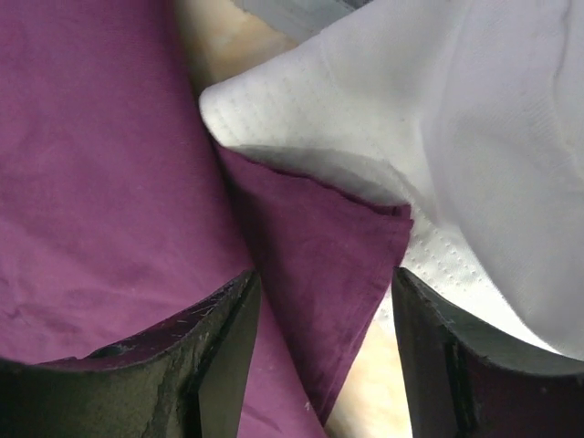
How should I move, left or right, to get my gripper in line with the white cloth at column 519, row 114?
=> Right
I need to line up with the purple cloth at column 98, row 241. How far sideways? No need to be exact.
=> Left: 13 centimetres
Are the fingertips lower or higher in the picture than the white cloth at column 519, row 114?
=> Lower
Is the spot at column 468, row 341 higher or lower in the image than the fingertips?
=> Lower
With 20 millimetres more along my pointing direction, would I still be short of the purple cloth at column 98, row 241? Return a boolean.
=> True
